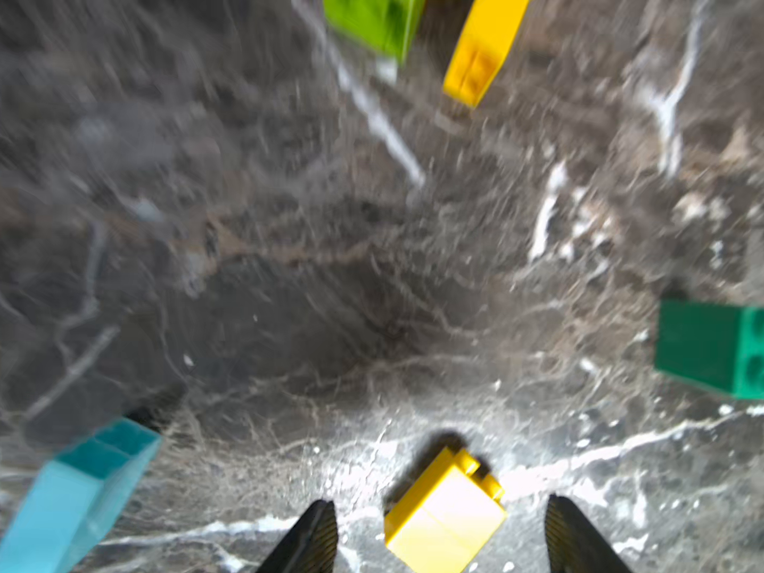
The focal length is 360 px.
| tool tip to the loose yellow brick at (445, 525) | 52 mm |
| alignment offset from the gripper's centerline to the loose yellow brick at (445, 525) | right by 4 mm; down by 45 mm |
